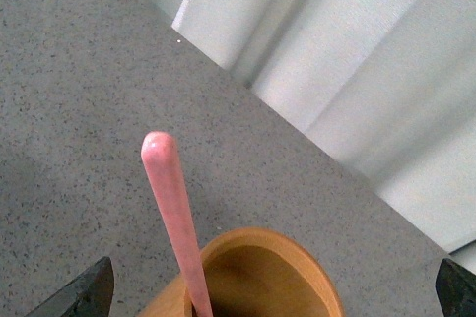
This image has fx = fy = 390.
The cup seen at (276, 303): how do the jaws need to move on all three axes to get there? Right by 1.3 cm, down by 9.3 cm, forward by 7.4 cm.
